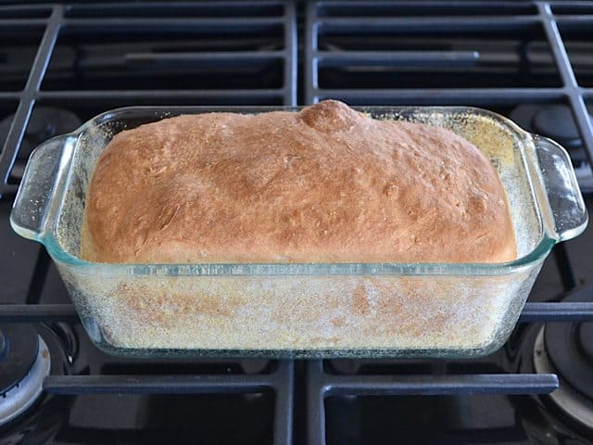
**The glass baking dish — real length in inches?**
Approximately 10.7 inches.

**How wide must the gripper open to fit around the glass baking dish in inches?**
Approximately 4.8 inches.

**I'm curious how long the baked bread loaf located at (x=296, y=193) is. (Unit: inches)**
Approximately 7.9 inches.

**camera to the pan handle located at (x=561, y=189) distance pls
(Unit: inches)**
Approximately 21.9 inches.

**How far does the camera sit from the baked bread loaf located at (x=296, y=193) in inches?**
Approximately 21.0 inches.

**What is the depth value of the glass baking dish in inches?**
Approximately 20.5 inches.

